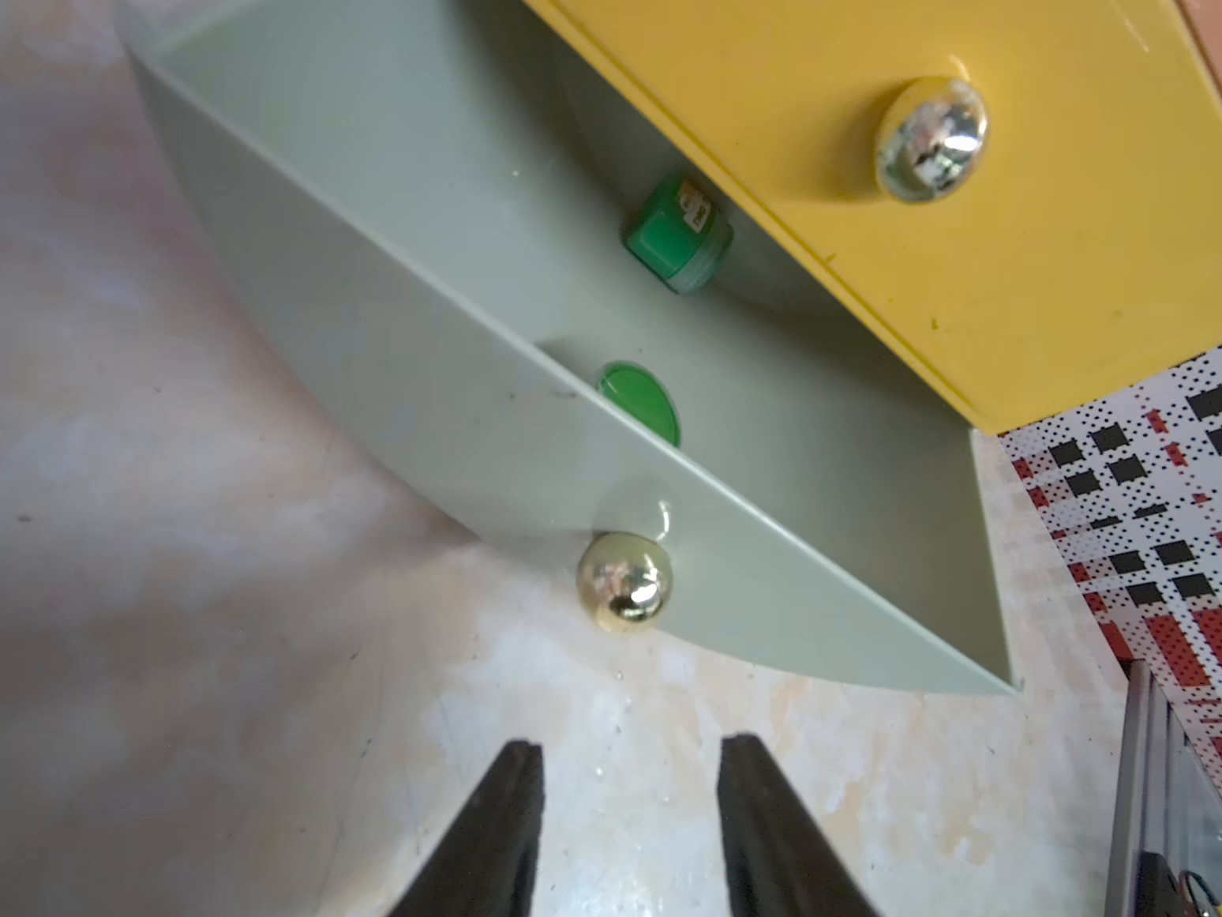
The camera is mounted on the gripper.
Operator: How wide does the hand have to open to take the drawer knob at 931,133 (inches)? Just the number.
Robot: 0.8
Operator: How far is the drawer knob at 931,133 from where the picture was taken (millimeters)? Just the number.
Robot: 107
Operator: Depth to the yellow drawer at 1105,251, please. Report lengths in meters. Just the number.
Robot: 0.130
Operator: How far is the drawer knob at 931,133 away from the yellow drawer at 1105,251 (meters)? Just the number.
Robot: 0.062
